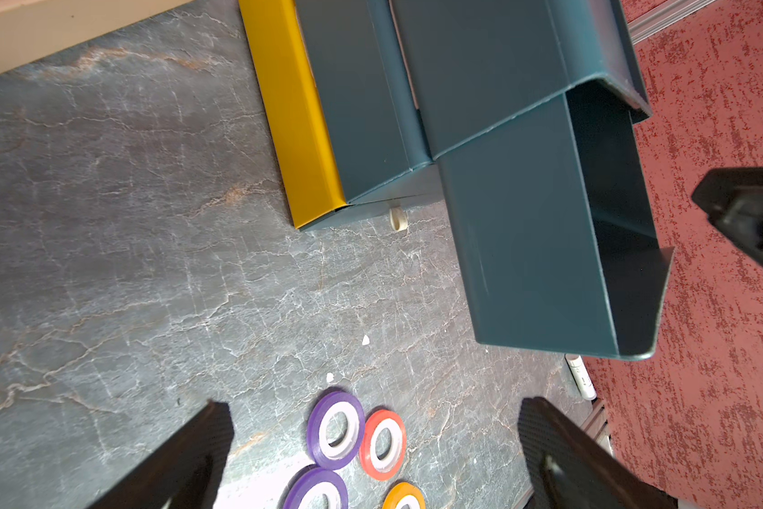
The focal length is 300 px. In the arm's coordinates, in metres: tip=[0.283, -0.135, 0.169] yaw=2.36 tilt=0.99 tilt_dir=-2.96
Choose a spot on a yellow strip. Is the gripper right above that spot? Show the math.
Yellow strip: at (290, 98)
Where the gripper would land: (224, 373)
Offset right in the image ≈ 0.006 m
Offset up in the image ≈ 0.181 m
Image right, in the arm's axes = (cos(yaw), sin(yaw)) = (cos(2.36), sin(2.36)) = (-0.710, 0.704)
Image up, in the arm's axes = (-sin(yaw), cos(yaw)) = (-0.704, -0.710)
Move = offset right × image right + offset up × image up = 0.006 × (-0.710, 0.704) + 0.181 × (-0.704, -0.710) = (-0.132, -0.124) m
New position = tip + move = (0.283, -0.135) + (-0.132, -0.124) = (0.151, -0.259) m
Distance to move = √((-0.132)² + (-0.124)²) = 0.181 m
Lined up (within 0.02 m)? 0.181 ≥ 0.02, so no
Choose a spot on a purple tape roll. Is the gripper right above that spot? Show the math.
Purple tape roll: at (332, 457)
Where the gripper would land: (224, 373)
Offset right in the image ≈ 0.090 m
Offset up in the image ≈ -0.065 m
Image right, in the arm's axes = (cos(yaw), sin(yaw)) = (cos(2.36), sin(2.36)) = (-0.710, 0.704)
Image up, in the arm's axes = (-sin(yaw), cos(yaw)) = (-0.704, -0.710)
Move = offset right × image right + offset up × image up = 0.090 × (-0.710, 0.704) + (-0.065) × (-0.704, -0.710) = (-0.018, 0.110) m
New position = tip + move = (0.283, -0.135) + (-0.018, 0.110) = (0.265, -0.025) m
Distance to move = √((-0.018)² + 0.110²) = 0.111 m
Lined up (within 0.02 m)? 0.111 ≥ 0.02, so no
